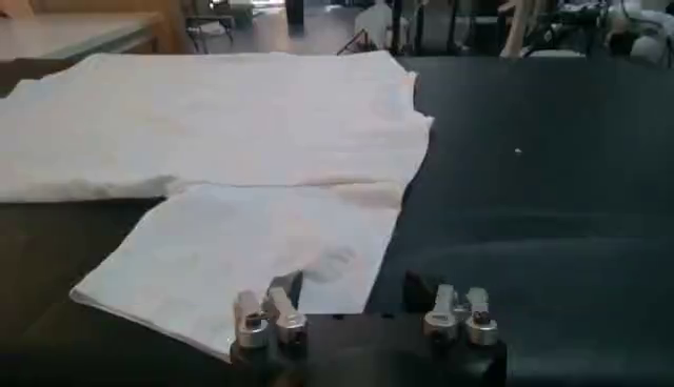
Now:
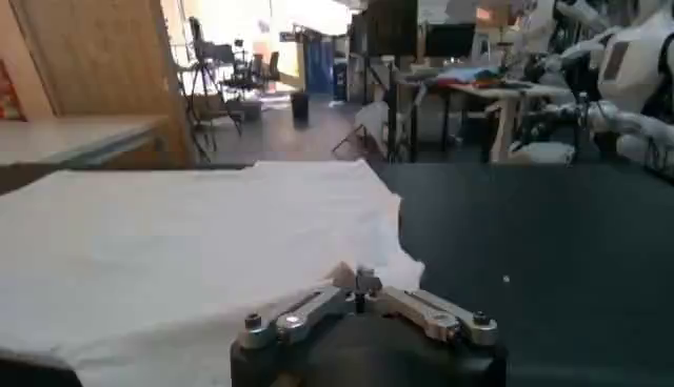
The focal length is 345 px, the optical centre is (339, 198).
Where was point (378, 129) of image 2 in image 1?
[381, 35]
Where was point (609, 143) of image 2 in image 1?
[624, 47]
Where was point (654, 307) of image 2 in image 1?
[645, 171]
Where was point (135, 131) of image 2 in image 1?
[130, 30]
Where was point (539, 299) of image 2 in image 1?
[547, 166]
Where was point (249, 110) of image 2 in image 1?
[238, 16]
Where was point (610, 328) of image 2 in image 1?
[605, 186]
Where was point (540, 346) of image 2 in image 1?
[545, 198]
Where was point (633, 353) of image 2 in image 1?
[621, 202]
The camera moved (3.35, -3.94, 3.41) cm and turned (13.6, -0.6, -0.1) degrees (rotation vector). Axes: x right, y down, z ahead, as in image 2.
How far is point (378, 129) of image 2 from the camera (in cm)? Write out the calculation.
Match in image 1: (381, 35)
Lens distortion: small
Corrected for the turn = (381, 35) rotated by (-13.6, 0.6, 0.1) degrees = (382, 127)
Disparity in x = 382 - 378 = 4 px, too small to triangulate
Depth: about 347.4 cm
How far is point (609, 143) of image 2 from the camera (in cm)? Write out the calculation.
Match in image 1: (624, 47)
Lens distortion: small
Corrected for the turn = (624, 47) rotated by (-13.6, 0.6, 0.1) degrees = (610, 137)
Disparity in y = 137 - 143 = -6 px, too small to triangulate
Depth: about 161.8 cm
